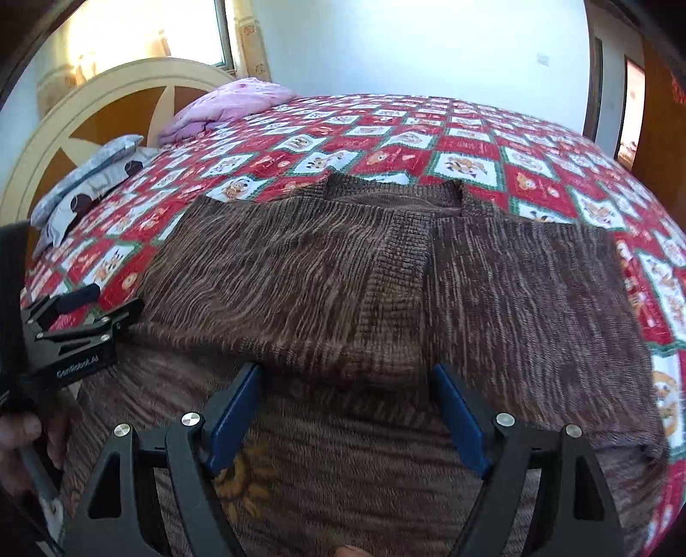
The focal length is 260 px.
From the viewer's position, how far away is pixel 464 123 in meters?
0.444

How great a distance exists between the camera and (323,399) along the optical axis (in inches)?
4.10

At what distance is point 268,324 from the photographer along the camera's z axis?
0.133 meters

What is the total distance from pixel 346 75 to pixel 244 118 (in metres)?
1.294

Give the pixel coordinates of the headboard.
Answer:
[107, 99]

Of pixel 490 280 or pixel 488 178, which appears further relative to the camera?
pixel 488 178

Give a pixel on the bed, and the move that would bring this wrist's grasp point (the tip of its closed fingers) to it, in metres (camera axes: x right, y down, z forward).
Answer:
[472,142], offset (0.199, -0.277, 0.201)

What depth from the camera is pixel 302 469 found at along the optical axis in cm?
8.6

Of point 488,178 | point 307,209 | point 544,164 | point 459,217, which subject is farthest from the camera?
point 544,164

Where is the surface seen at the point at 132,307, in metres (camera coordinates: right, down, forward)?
(-0.163, 0.010, 0.153)

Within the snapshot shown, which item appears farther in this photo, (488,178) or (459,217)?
(488,178)

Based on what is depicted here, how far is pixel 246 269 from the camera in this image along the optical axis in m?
0.171

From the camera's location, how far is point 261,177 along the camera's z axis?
0.318 m

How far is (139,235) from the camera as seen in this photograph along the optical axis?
9.91 inches

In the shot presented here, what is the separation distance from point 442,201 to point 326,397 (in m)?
0.182

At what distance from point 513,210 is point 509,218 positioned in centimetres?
5.4

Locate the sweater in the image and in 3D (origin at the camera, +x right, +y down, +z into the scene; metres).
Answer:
(343, 266), at (-0.001, -0.016, 0.147)

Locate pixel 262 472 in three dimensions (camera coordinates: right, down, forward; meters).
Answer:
(-0.034, 0.073, 0.086)

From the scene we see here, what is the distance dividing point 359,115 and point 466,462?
67.6 cm

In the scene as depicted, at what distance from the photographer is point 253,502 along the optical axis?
3.02 inches
